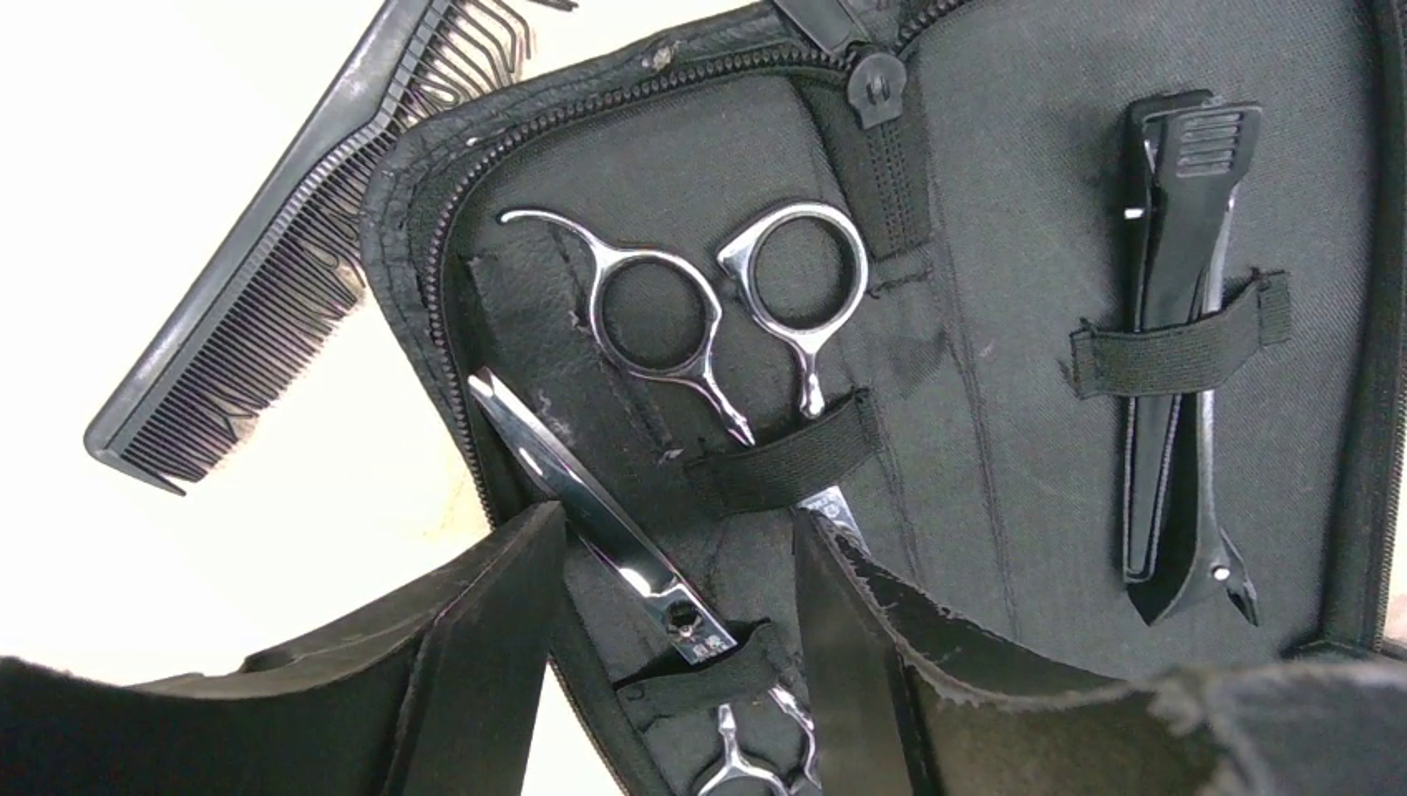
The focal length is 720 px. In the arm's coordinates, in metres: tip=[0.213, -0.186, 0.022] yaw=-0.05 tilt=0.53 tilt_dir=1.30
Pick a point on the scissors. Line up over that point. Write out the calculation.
Scissors: at (691, 373)
Where the gripper would land: (673, 506)
Error right in the picture ≈ 0.005 m
Error up in the picture ≈ 0.029 m
Picture right, in the arm's axes = (cos(yaw), sin(yaw)) = (cos(-0.05), sin(-0.05)) = (0.999, -0.050)
Picture up, in the arm's axes = (-sin(yaw), cos(yaw)) = (0.050, 0.999)
Move = error right · picture right + error up · picture up = 0.005 · (0.999, -0.050) + 0.029 · (0.050, 0.999) = (0.006, 0.029) m
New position = tip + move = (0.213, -0.186) + (0.006, 0.029) = (0.219, -0.157) m
Length of the move = √(0.006² + 0.029²) = 0.030 m
Lined up before moving (within 0.02 m)? 0.030 ≥ 0.02, so no
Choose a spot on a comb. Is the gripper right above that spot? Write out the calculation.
Comb: at (442, 50)
Where the gripper would land: (673, 506)
Error right in the picture ≈ -0.040 m
Error up in the picture ≈ 0.089 m
Picture right, in the arm's axes = (cos(yaw), sin(yaw)) = (cos(-0.05), sin(-0.05)) = (0.999, -0.050)
Picture up, in the arm's axes = (-sin(yaw), cos(yaw)) = (0.050, 0.999)
Move = error right · picture right + error up · picture up = -0.040 · (0.999, -0.050) + 0.089 · (0.050, 0.999) = (-0.036, 0.091) m
New position = tip + move = (0.213, -0.186) + (-0.036, 0.091) = (0.177, -0.095) m
Length of the move = √((-0.036)² + 0.091²) = 0.098 m
Lined up (within 0.02 m)? 0.098 ≥ 0.02, so no
